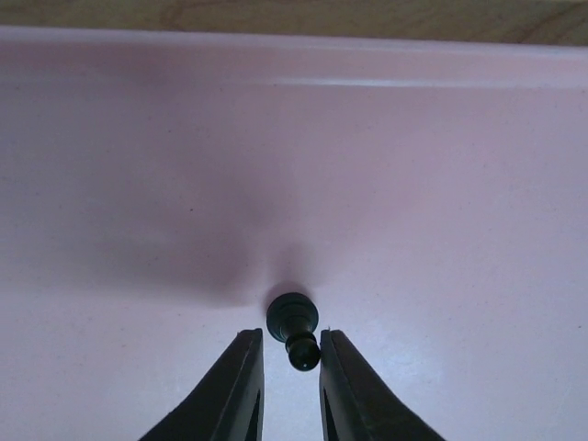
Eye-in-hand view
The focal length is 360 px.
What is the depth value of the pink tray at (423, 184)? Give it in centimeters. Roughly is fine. 11 cm
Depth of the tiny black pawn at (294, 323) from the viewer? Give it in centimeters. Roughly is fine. 10 cm
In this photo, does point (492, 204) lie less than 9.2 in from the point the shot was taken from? yes
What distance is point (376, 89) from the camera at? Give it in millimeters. 99 mm
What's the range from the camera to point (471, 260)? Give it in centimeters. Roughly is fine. 12 cm
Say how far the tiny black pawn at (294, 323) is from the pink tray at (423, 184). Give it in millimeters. 57 mm
